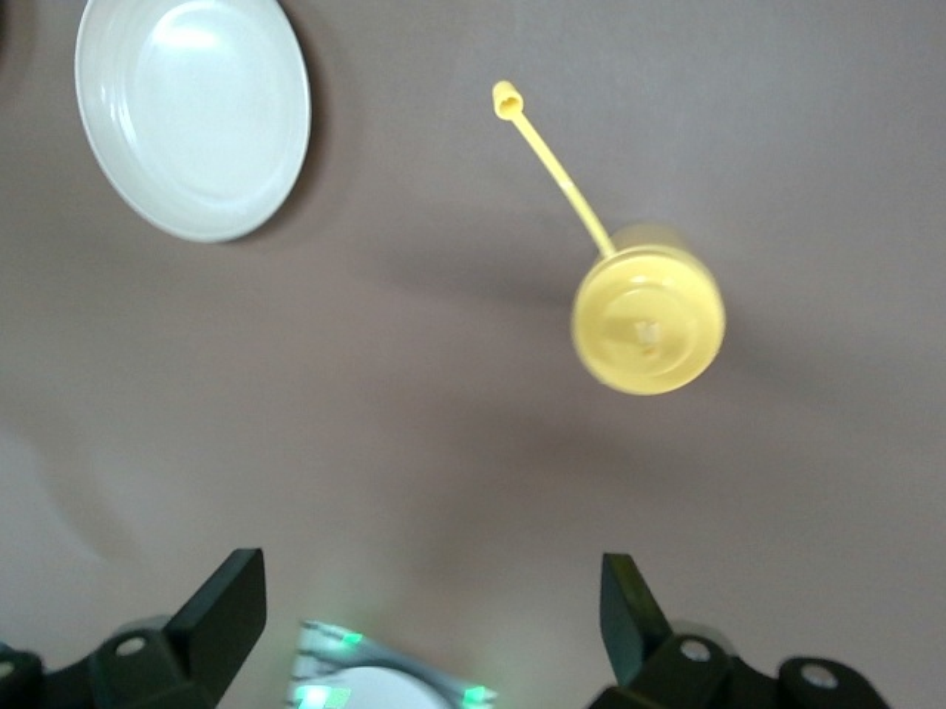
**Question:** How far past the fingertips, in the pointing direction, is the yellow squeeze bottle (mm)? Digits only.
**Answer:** 75

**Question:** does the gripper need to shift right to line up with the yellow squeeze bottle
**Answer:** yes

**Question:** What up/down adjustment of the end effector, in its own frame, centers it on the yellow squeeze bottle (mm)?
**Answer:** up: 69

